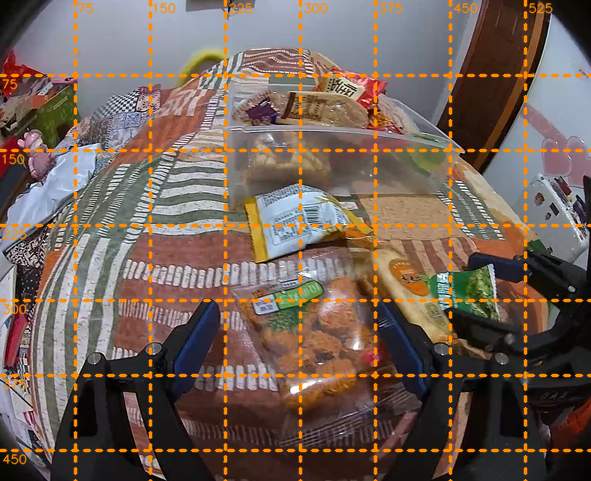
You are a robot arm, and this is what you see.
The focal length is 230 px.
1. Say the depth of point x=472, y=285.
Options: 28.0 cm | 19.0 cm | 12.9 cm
12.9 cm
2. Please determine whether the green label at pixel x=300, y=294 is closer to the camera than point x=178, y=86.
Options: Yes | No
Yes
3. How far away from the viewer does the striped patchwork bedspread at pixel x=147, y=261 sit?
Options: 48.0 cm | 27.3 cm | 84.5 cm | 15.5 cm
15.5 cm
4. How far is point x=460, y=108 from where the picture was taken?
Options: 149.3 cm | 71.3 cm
149.3 cm
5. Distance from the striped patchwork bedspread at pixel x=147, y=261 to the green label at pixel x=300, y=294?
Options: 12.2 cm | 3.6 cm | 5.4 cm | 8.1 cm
12.2 cm
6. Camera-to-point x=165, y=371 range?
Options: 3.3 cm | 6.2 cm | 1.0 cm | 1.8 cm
6.2 cm
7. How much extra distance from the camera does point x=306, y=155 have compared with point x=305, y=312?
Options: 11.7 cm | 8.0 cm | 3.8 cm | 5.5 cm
5.5 cm
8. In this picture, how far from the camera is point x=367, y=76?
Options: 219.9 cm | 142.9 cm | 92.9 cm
142.9 cm
